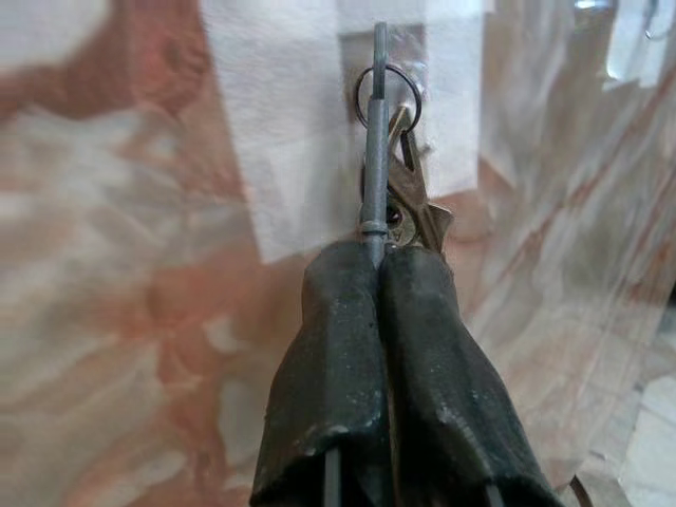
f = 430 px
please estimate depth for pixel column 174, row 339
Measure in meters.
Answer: 0.112
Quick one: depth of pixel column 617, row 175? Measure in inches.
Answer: 11.8
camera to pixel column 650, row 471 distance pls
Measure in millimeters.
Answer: 934
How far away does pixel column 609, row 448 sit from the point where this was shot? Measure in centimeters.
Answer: 97.7
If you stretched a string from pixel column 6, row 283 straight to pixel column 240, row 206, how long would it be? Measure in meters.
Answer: 0.051
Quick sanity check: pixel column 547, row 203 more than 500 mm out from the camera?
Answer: No
